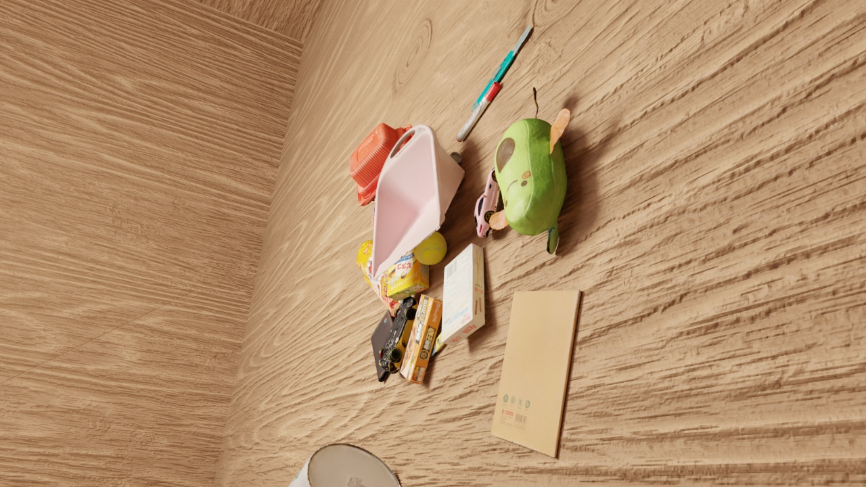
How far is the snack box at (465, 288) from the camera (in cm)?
102.2
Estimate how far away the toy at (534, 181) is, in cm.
89.3
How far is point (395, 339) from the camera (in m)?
1.195
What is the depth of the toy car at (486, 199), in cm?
101.9
